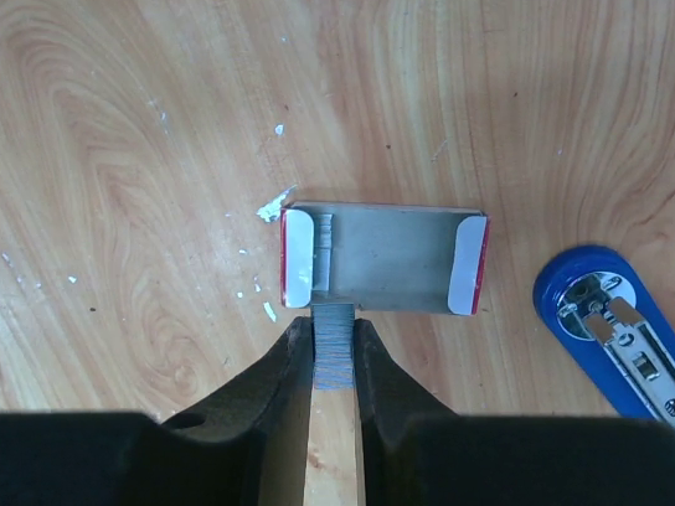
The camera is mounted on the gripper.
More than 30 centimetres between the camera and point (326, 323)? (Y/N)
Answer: N
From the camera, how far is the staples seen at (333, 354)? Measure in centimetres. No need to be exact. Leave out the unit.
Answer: 14
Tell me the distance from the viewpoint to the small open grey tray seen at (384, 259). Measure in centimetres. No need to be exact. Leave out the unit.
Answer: 18
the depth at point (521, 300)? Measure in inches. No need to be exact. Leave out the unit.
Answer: 7
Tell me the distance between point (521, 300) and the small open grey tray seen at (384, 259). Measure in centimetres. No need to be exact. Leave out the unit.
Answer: 6
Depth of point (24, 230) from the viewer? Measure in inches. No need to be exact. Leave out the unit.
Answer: 7
